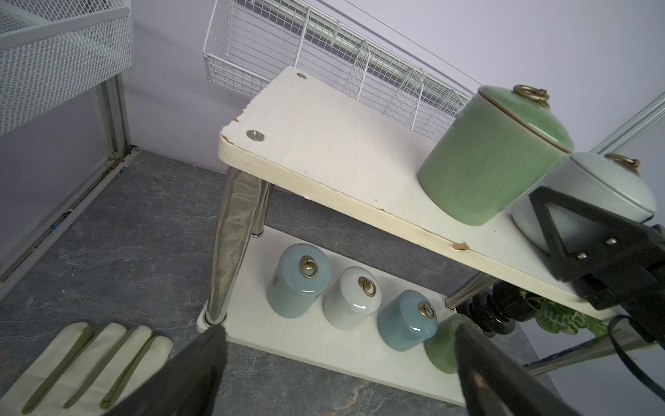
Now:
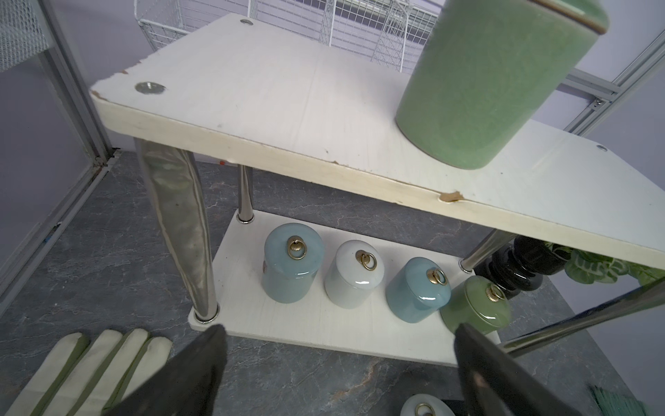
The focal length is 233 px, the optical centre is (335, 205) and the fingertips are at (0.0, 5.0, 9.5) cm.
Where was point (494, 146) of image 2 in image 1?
[492, 211]
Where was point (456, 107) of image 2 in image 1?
[468, 180]
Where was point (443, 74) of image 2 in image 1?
[459, 154]
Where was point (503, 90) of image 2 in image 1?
[502, 176]
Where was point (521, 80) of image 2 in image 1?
[514, 172]
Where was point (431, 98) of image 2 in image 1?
[449, 169]
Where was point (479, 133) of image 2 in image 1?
[482, 201]
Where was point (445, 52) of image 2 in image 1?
[463, 139]
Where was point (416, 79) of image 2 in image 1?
[437, 151]
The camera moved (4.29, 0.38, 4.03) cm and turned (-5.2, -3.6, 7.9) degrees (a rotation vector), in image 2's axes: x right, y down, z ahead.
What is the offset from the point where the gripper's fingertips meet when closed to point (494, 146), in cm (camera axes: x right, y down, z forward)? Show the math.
Match in image 1: (492, 211)
Lens distortion: small, but non-square pixels can throw off triangulation
Depth ~ 14.8 cm
Right of the camera ~ 10.1 cm
Down from the camera ~ -3.5 cm
Offset = (right, down, depth) - fingertips = (10.1, -3.5, 14.8) - (0.0, 5.0, 9.5) = (10.1, -8.5, 5.3) cm
Would closing now pinch that exact spot? no
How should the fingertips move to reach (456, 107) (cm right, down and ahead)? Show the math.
Match in image 1: (468, 180)
Lens distortion: small, but non-square pixels can throw off triangulation
Depth ~ 13.6 cm
Right of the camera ~ 7.1 cm
Down from the camera ~ -5.3 cm
Offset = (right, down, depth) - fingertips = (7.1, -5.3, 13.6) - (0.0, 5.0, 9.5) = (7.1, -10.3, 4.1) cm
Would closing now pinch that exact spot? no
